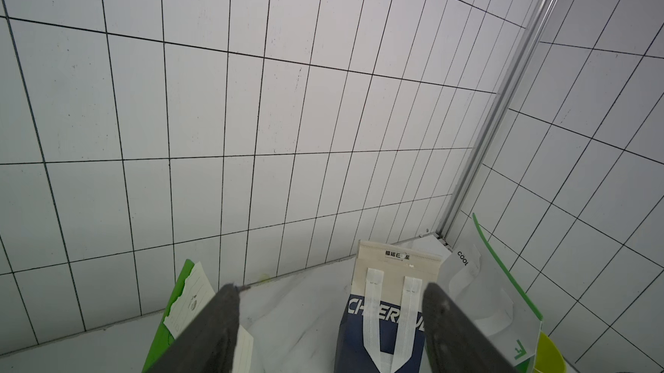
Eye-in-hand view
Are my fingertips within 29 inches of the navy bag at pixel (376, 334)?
yep

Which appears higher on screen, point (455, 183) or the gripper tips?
point (455, 183)

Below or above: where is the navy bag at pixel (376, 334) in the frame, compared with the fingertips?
below

